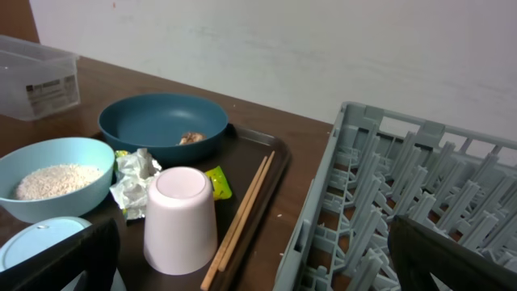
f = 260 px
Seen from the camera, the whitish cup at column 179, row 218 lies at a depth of 22 centimeters.
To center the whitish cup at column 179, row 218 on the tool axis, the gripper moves 6 centimeters to the left and 8 centimeters down.
